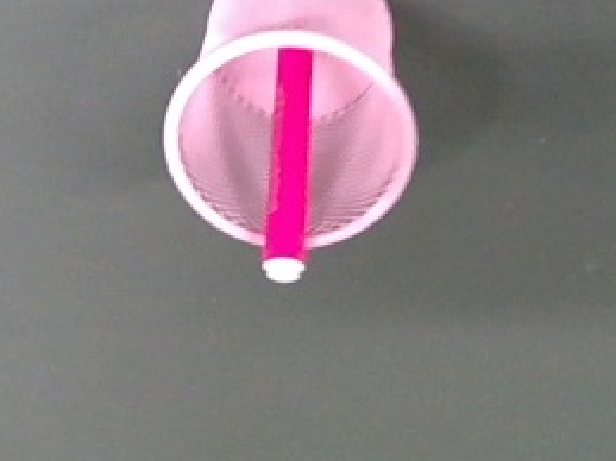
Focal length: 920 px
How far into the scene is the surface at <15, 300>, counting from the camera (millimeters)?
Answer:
502 mm
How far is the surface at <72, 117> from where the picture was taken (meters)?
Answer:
0.436 m
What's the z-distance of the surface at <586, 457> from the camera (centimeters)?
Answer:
56.4 cm
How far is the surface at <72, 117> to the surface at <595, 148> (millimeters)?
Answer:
249 mm
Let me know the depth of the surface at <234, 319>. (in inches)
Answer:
19.9 in
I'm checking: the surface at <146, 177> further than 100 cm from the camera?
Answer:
No
